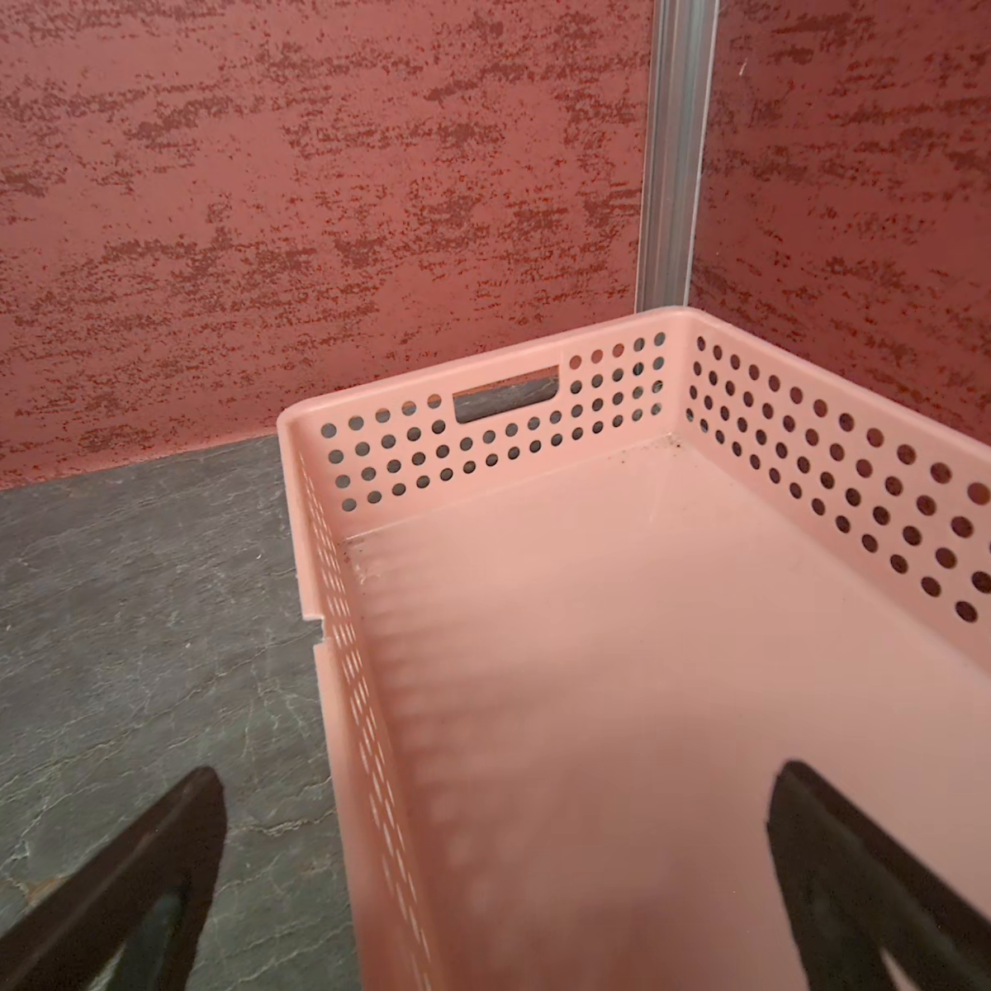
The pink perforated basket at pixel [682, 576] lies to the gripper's right.
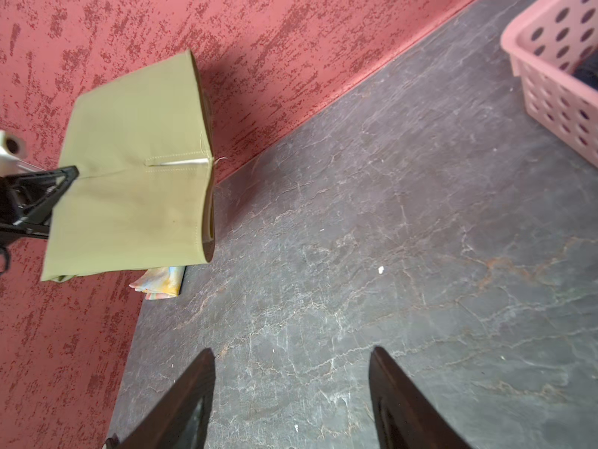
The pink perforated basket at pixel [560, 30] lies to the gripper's right.
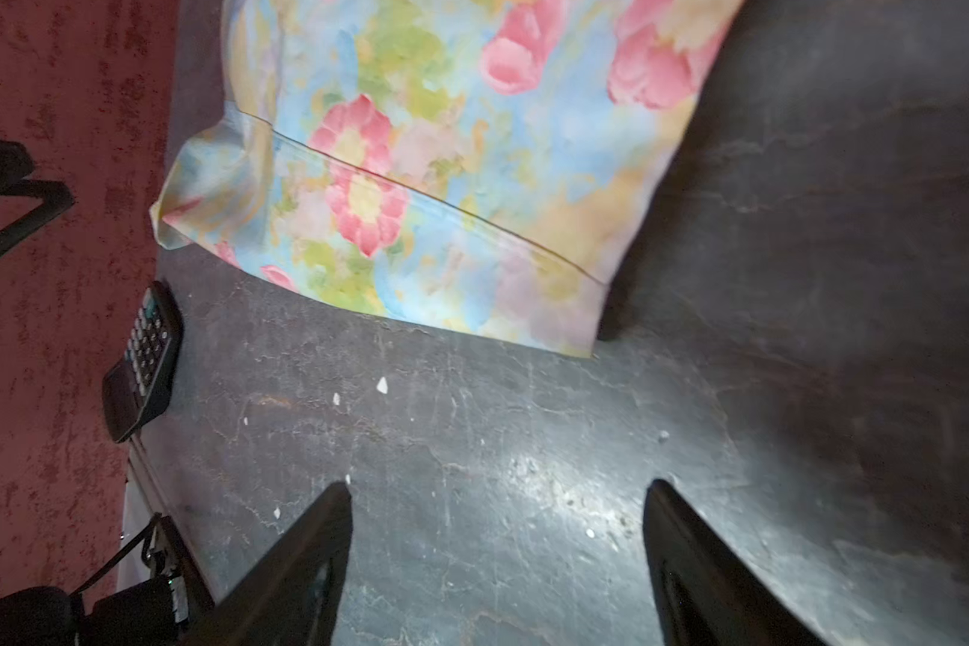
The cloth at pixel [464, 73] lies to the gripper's left.
